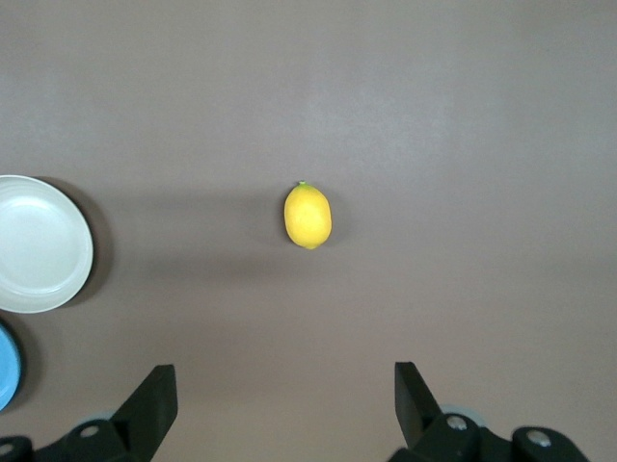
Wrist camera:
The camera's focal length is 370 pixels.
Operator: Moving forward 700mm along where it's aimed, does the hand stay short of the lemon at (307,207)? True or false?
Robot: false
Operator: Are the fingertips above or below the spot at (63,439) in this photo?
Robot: above
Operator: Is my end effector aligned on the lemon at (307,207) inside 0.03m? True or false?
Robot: false
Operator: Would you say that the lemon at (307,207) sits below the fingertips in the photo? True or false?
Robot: false
